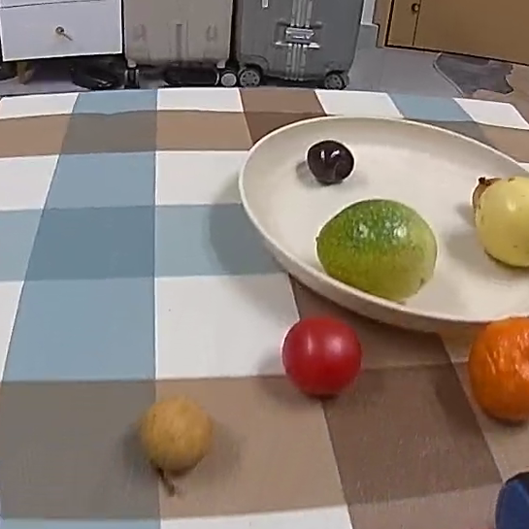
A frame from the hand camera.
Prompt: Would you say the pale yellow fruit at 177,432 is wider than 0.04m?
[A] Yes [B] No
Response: B

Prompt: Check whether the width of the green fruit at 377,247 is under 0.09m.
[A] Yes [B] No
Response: A

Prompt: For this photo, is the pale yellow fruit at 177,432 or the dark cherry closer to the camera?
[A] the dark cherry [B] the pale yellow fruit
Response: B

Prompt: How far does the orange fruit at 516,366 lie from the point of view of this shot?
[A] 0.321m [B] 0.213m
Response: B

